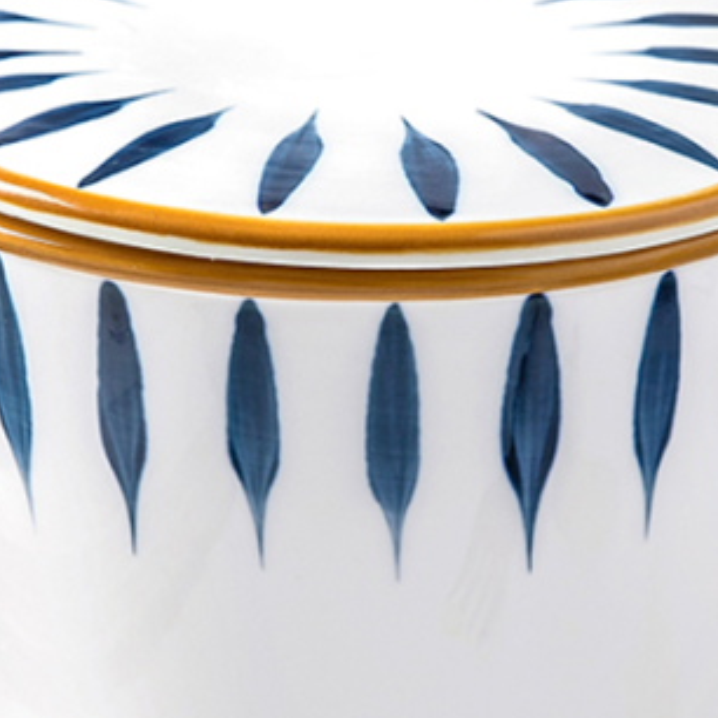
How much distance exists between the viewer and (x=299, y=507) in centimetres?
36

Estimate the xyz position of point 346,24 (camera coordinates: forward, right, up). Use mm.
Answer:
(417, -3, 74)

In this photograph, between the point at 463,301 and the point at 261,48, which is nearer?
the point at 463,301

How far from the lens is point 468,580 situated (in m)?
0.36

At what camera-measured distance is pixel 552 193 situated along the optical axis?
0.34 metres

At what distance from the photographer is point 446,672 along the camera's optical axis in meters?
0.37

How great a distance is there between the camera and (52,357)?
36 centimetres

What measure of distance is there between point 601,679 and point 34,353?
13 cm

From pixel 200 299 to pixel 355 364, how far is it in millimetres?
31

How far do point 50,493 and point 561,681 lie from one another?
110 mm

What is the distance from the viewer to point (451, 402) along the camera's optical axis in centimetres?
35

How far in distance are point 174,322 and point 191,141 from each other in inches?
1.4

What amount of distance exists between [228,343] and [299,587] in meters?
0.05

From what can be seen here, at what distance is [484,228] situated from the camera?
1.07 feet

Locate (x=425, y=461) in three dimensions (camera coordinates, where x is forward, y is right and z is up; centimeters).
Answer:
(35, 1, -2)

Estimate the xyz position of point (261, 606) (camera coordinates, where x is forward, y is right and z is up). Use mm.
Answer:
(367, -19, -49)

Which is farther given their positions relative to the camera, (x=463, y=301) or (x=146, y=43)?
(x=146, y=43)

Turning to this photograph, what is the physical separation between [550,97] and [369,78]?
0.12 ft

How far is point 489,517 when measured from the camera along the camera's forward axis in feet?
1.18

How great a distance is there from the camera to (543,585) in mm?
370
